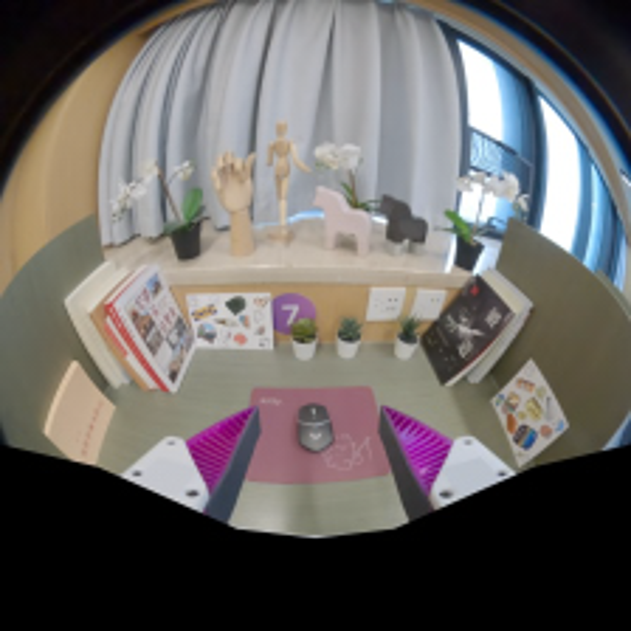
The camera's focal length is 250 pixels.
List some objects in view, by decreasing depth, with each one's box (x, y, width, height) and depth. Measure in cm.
1. small potted succulent: [394, 316, 29, 45], 59.9 cm
2. small potted succulent: [335, 318, 28, 40], 59.2 cm
3. white wall socket: [411, 290, 34, 31], 58.1 cm
4. purple round sign: [273, 293, 43, 42], 57.5 cm
5. white wall socket: [366, 287, 40, 34], 57.4 cm
6. sticker sheet: [186, 293, 87, 56], 56.8 cm
7. small potted succulent: [290, 318, 28, 43], 55.8 cm
8. black horse figurine: [380, 194, 48, 51], 55.4 cm
9. pink horse figurine: [313, 186, 59, 70], 54.1 cm
10. white potted orchid: [445, 172, 85, 98], 53.8 cm
11. white potted orchid: [316, 141, 61, 70], 52.1 cm
12. wooden mannequin figure: [268, 121, 42, 121], 49.8 cm
13. white potted orchid: [113, 161, 90, 98], 49.7 cm
14. book: [420, 276, 96, 110], 48.8 cm
15. wooden hand model: [211, 152, 45, 104], 45.7 cm
16. book: [468, 268, 64, 115], 40.0 cm
17. black computer mouse: [299, 403, 36, 48], 39.6 cm
18. pink mouse pad: [245, 386, 147, 99], 38.2 cm

